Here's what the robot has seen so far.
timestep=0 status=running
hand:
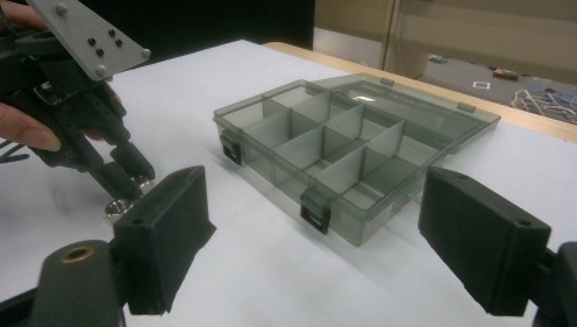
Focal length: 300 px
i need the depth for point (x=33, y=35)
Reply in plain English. Looks like 0.183 m.
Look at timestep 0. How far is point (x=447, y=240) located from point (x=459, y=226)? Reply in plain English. Estimated: 0.008 m.
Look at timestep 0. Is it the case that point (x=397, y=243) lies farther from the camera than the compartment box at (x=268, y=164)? No.
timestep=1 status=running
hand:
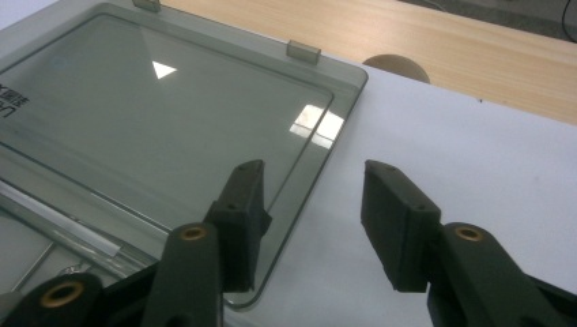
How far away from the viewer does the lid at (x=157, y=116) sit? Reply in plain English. 0.167 m, roughly.
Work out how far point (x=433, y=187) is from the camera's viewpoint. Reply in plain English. Its depth is about 0.145 m.
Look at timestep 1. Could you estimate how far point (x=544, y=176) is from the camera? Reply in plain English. About 0.144 m.
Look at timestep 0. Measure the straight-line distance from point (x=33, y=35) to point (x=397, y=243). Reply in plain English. roughly 0.282 m
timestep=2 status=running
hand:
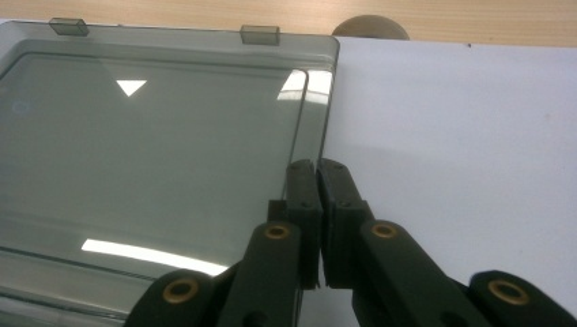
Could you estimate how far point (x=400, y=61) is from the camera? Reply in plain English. The camera is 0.155 m from point (x=400, y=61).
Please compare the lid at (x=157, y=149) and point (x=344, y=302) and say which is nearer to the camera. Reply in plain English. Point (x=344, y=302) is nearer the lens.
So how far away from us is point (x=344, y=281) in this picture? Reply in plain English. It's roughly 0.077 m from the lens.
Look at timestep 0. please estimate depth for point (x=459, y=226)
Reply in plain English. Looks like 0.083 m.
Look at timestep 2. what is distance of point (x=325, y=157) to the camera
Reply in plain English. Close to 0.135 m.
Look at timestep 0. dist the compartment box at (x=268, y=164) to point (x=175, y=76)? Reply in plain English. Best guess: 0.324 m.
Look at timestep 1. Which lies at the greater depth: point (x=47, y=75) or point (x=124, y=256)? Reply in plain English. The more distant is point (x=47, y=75).
